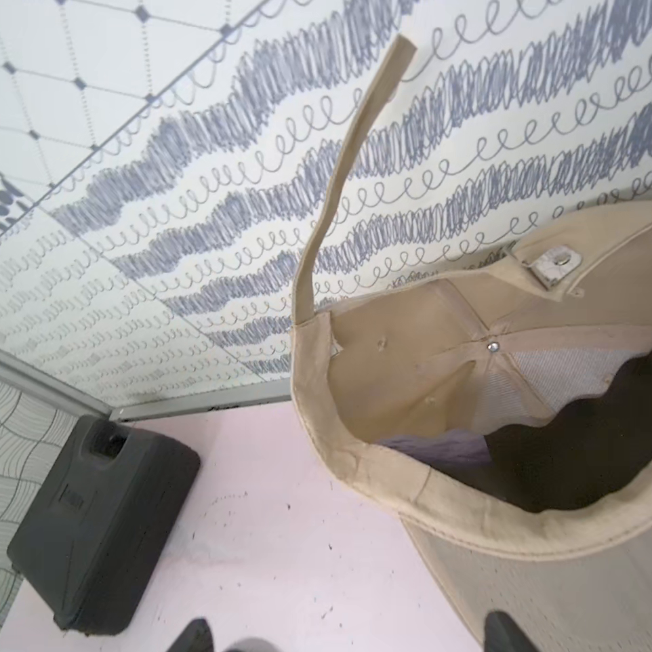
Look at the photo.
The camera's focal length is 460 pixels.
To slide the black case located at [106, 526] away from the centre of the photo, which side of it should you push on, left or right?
right
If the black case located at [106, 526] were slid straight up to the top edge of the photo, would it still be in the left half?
yes
